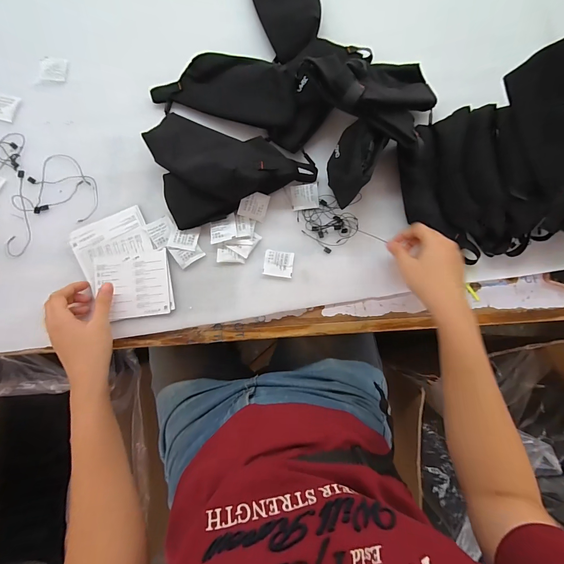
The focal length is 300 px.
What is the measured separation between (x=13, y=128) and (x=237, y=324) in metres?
0.470

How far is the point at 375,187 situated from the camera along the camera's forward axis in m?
0.465

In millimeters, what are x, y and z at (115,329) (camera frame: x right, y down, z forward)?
(-227, 63, 410)

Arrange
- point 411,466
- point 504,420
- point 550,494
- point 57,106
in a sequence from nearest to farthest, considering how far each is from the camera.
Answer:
1. point 504,420
2. point 57,106
3. point 411,466
4. point 550,494

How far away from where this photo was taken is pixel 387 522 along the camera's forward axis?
0.235 m

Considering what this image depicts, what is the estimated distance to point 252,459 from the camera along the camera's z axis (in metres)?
0.320

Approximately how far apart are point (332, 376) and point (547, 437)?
76.1cm

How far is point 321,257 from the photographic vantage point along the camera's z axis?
449mm

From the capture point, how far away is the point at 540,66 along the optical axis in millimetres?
363

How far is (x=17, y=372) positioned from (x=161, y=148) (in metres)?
0.516

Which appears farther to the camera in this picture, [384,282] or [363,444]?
[384,282]

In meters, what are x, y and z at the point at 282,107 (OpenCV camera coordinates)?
(0.001, -0.251, 0.427)

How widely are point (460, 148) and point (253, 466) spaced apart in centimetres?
47.7

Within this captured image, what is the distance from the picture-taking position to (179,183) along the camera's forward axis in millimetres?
416

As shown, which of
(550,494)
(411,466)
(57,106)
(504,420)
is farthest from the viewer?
(550,494)

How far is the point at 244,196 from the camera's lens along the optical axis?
431 mm

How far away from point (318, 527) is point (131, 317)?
0.330 metres

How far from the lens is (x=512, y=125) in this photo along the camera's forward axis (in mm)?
399

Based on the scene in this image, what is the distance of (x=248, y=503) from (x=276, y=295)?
0.243m

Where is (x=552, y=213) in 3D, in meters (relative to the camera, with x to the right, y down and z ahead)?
(0.334, -0.085, 0.369)

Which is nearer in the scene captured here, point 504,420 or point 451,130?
point 504,420

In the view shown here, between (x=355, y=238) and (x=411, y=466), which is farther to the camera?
(x=411, y=466)

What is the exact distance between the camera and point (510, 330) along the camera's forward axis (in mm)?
1196
